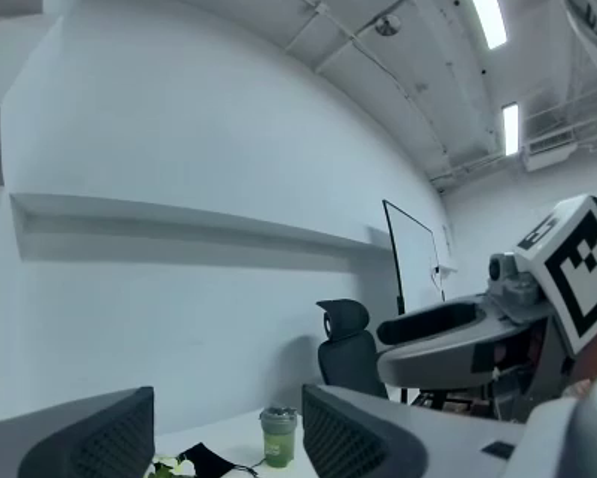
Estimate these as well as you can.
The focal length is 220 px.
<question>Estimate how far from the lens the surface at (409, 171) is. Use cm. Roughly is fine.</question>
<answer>~300 centimetres.</answer>
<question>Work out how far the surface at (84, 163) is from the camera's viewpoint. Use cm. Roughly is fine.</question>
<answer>~45 centimetres.</answer>
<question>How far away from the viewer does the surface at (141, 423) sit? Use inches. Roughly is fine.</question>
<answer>~2 inches.</answer>
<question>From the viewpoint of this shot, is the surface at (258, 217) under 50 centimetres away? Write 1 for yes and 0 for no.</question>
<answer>0</answer>
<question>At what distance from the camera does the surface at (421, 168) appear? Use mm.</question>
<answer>~3686 millimetres.</answer>
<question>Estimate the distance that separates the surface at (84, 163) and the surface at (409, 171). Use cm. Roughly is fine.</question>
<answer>~334 centimetres.</answer>
